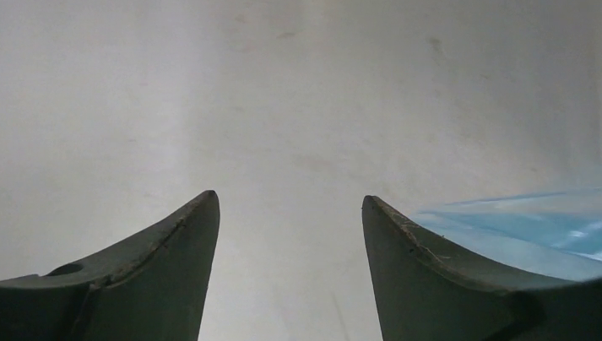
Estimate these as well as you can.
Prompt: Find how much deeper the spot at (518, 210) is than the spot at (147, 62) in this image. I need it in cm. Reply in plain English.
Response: The spot at (518, 210) sits 8.2 centimeters further back.

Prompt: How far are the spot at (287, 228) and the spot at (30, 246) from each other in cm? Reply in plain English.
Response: Close to 15.9 centimeters.

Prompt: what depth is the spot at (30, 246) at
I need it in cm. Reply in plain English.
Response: Around 21.3 centimeters.

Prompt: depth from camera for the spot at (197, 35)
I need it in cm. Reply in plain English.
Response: It's roughly 24.2 centimeters from the lens.

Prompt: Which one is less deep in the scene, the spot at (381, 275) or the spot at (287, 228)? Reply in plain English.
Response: Pretty sure it's the spot at (381, 275).

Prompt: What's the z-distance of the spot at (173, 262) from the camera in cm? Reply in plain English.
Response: Looks like 9.6 centimeters.

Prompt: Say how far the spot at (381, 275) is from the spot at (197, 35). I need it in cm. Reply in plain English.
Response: I'd say 20.0 centimeters.

